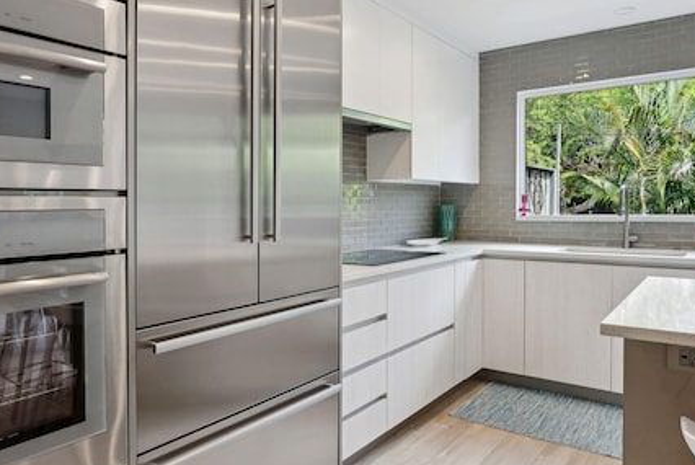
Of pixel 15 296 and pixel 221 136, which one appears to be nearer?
pixel 15 296

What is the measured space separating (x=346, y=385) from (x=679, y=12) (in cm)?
315

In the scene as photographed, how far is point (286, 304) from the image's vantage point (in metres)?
2.08

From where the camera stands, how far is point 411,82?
3361 mm

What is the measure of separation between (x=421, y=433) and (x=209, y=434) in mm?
1524

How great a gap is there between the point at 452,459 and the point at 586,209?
88.7 inches

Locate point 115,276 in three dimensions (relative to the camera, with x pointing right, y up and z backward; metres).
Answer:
(-0.64, -0.12, -1.51)

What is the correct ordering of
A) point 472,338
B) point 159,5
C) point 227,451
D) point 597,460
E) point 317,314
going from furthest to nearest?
point 472,338, point 597,460, point 317,314, point 227,451, point 159,5

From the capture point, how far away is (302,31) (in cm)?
207

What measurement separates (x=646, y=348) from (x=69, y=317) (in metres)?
1.62

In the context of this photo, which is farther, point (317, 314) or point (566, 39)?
point (566, 39)

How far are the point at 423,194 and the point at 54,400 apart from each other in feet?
10.5

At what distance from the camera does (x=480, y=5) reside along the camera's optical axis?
3258 millimetres

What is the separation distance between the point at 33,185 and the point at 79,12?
46cm

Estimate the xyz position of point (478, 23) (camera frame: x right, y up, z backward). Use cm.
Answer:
(89, 141, -357)

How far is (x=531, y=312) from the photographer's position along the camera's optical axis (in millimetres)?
3531

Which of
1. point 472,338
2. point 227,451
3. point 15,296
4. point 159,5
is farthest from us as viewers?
point 472,338

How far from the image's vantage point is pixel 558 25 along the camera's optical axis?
3647 mm

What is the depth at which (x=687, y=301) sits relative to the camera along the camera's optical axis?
172cm

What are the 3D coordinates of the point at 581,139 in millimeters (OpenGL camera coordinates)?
(1789, 715, -4095)

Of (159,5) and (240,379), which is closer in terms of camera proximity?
(159,5)

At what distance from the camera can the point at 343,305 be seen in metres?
2.41

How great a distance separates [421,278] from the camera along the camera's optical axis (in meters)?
3.01
